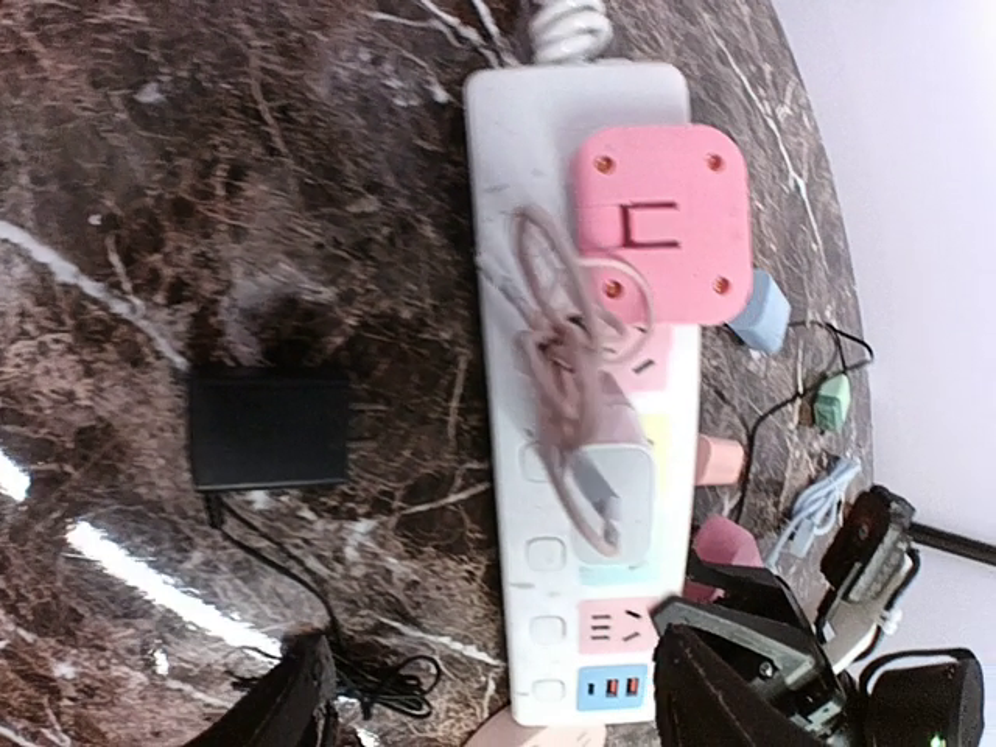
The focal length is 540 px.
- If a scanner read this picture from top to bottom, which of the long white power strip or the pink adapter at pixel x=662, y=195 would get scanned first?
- the pink adapter
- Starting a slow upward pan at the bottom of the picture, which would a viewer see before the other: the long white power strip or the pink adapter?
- the long white power strip
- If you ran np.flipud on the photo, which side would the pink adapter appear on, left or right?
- right
